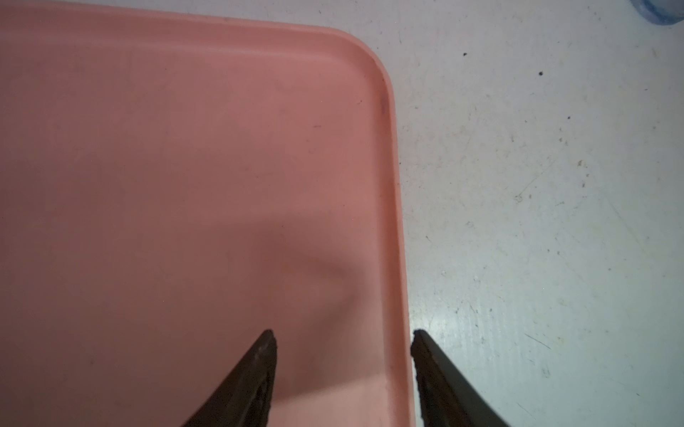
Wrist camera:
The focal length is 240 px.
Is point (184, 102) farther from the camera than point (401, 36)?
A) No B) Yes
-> A
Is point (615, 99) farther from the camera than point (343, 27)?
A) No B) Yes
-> B
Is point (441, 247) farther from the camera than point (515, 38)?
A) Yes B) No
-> B
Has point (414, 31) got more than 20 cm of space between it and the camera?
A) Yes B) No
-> B
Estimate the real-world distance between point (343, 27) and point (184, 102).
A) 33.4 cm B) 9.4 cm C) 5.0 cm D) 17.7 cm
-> B
